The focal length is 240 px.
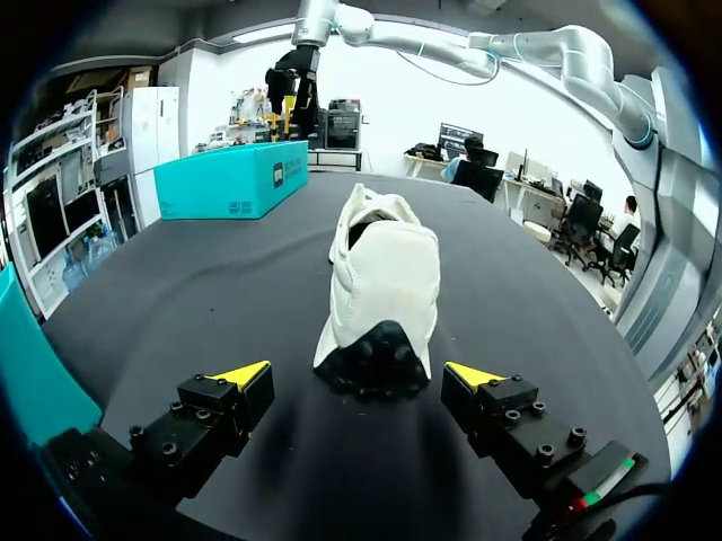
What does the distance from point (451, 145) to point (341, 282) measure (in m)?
3.220

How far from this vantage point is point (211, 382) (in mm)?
65

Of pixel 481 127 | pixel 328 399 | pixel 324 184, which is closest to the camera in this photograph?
pixel 328 399

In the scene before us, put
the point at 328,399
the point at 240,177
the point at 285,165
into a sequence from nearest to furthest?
the point at 328,399, the point at 240,177, the point at 285,165

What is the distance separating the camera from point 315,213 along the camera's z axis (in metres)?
0.460

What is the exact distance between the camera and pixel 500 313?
0.243 meters

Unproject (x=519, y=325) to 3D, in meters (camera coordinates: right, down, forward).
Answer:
(0.187, 0.057, 0.227)

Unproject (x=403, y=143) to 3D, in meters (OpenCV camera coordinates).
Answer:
(0.564, -1.684, 2.658)

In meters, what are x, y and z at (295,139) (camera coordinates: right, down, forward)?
(-0.744, -1.599, 2.380)

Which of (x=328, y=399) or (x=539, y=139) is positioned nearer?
(x=328, y=399)

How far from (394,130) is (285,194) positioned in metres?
2.674

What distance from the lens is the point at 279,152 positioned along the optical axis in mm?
459

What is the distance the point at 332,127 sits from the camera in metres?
2.297

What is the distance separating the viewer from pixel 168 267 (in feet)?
0.877

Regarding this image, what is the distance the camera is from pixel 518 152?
2473mm

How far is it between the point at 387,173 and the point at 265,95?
2.060 metres

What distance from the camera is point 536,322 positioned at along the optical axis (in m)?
0.230

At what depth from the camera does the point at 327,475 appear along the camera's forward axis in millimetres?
106

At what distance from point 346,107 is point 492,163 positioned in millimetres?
1643

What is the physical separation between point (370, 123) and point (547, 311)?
3.017m

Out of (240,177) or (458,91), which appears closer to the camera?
(240,177)

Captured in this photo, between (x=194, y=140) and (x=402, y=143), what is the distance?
113.51 inches

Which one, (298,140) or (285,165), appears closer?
(285,165)
